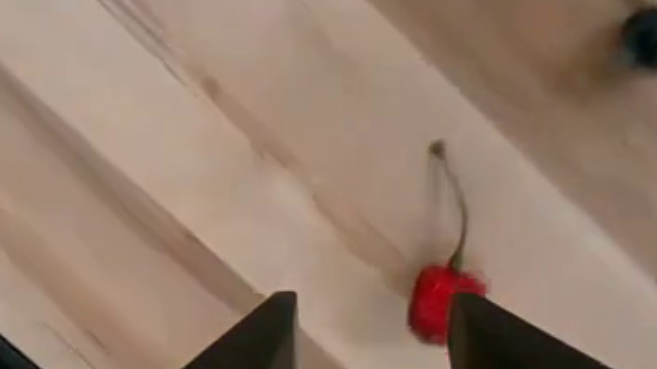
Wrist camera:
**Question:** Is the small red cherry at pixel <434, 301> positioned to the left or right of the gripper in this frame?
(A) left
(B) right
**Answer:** (B) right

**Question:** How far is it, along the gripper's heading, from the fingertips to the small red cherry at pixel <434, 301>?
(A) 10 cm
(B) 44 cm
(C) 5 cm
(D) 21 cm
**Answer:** (C) 5 cm

